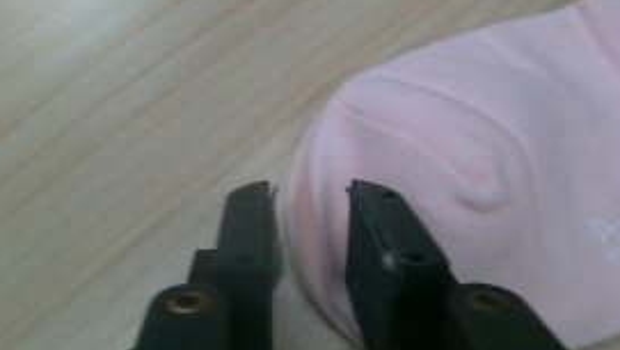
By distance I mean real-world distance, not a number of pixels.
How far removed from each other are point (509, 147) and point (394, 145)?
0.87 inches

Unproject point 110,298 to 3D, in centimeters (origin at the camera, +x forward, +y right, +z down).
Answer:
(11.1, -4.6, 2.9)

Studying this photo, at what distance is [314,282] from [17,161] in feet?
0.29

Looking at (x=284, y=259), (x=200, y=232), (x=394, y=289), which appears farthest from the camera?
(x=200, y=232)

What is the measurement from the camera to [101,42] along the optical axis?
14.4 centimetres

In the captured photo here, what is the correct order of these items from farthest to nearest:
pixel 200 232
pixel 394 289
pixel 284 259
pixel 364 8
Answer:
pixel 364 8 → pixel 200 232 → pixel 284 259 → pixel 394 289

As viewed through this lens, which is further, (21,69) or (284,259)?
(21,69)

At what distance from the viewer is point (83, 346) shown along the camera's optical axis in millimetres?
105

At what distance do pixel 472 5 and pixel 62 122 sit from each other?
0.12m

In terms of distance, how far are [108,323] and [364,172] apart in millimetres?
67

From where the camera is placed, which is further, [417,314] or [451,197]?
[451,197]

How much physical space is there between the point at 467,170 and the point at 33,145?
109mm

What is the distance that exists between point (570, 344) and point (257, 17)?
0.381 ft

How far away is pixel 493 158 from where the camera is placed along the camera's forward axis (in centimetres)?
9.9

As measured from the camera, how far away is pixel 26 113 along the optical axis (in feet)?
0.43

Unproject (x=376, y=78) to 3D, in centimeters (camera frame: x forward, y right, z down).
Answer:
(11.5, 1.5, -2.2)

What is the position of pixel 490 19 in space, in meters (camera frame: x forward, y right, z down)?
(0.155, 0.053, -0.046)

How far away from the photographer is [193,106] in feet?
0.45

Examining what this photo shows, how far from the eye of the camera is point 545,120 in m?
0.11

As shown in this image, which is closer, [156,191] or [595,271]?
[595,271]

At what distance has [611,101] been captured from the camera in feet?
0.38

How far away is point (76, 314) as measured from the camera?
4.27 inches

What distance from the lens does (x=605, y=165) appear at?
0.11 metres
